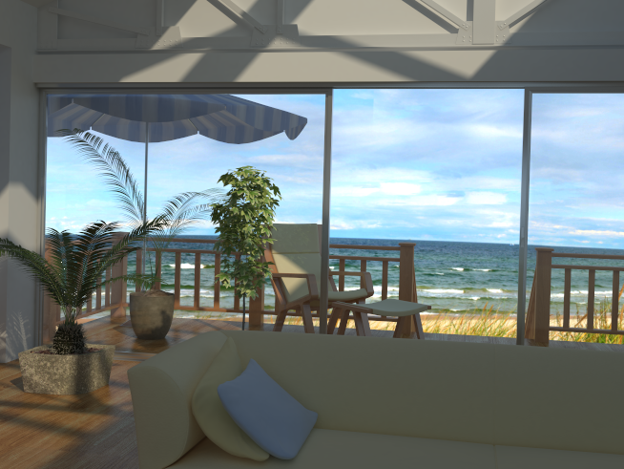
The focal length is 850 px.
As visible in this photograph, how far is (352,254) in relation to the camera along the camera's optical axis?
12295 millimetres

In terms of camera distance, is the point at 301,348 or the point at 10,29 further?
the point at 10,29

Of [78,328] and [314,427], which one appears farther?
[78,328]

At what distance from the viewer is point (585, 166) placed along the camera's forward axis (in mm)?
5490

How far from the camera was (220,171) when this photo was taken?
599 centimetres

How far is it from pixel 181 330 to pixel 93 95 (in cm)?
183

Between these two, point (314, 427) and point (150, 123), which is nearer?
point (314, 427)

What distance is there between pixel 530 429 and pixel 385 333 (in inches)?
179

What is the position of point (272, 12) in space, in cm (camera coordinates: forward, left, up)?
(585, 28, 154)

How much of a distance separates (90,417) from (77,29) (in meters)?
2.99

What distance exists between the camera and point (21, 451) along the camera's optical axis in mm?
3933

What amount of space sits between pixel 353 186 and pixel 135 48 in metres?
6.56

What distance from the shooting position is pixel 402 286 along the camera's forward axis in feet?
25.3

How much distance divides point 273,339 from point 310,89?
9.02 feet

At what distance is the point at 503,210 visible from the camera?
12.0 metres

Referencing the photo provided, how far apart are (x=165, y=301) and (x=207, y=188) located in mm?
873

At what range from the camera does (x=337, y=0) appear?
5767mm

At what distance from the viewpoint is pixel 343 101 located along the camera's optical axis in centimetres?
1219

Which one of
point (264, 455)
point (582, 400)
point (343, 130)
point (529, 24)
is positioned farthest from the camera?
point (343, 130)

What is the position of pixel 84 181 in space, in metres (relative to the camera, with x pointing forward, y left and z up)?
(6.18, 1.68, 0.39)

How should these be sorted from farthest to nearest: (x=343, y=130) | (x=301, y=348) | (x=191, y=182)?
(x=343, y=130) → (x=191, y=182) → (x=301, y=348)

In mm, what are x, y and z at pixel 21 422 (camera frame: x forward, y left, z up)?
(4409, 1520, -983)

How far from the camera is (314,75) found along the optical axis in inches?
225
